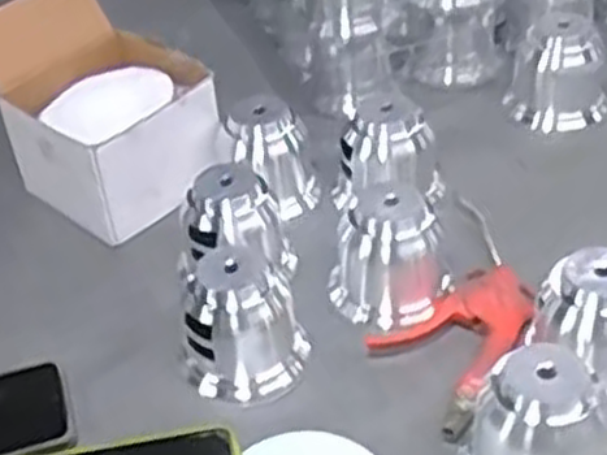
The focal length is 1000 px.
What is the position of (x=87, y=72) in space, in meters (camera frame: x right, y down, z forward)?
(-0.194, -0.139, 0.892)

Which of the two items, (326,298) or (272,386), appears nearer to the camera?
(272,386)

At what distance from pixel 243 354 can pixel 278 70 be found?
1.585 ft

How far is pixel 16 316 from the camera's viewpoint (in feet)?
2.683

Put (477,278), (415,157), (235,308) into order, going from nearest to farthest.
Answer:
(235,308)
(477,278)
(415,157)

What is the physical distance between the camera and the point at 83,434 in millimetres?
655

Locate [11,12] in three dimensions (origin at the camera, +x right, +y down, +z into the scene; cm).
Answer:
(-25.1, -18.4, 85.0)

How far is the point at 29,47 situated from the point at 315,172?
0.273m

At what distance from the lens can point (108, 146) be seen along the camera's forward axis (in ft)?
2.546

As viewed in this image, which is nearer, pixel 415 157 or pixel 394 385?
pixel 394 385

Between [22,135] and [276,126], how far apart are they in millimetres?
211

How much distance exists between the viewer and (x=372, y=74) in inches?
36.76

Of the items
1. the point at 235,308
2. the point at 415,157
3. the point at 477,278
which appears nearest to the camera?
the point at 235,308

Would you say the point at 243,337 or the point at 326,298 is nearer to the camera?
the point at 243,337

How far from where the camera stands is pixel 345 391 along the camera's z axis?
695mm

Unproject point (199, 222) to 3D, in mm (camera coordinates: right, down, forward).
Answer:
(-76, -3, 731)

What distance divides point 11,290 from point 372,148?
325 millimetres

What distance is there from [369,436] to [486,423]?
0.109 m

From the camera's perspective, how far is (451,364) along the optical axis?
69.4 cm

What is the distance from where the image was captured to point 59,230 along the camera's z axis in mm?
860

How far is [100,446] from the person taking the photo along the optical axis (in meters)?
0.643

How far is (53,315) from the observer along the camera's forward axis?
0.813 m

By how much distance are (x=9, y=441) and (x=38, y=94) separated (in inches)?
14.23
